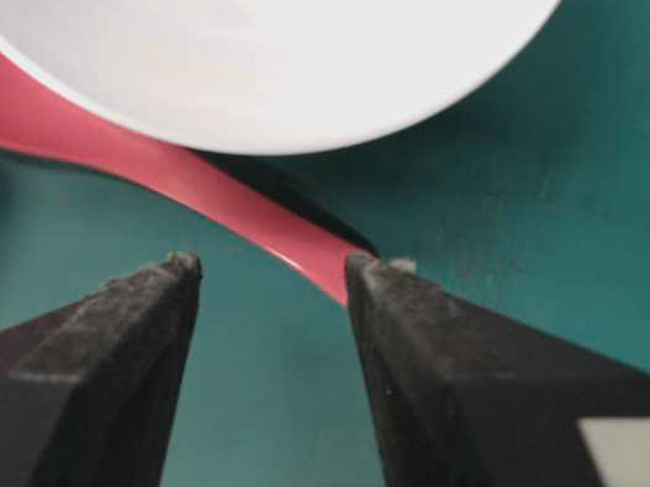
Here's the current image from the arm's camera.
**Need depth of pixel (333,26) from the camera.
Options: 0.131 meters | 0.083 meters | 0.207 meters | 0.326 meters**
0.207 meters

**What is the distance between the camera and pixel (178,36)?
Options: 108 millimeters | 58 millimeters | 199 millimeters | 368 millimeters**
199 millimeters

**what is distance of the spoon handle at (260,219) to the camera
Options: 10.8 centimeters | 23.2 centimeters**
23.2 centimeters

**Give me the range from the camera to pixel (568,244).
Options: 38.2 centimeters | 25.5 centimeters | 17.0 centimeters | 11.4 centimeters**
25.5 centimeters

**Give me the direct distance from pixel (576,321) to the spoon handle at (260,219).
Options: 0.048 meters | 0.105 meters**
0.105 meters

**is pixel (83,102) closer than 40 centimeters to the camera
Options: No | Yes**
Yes

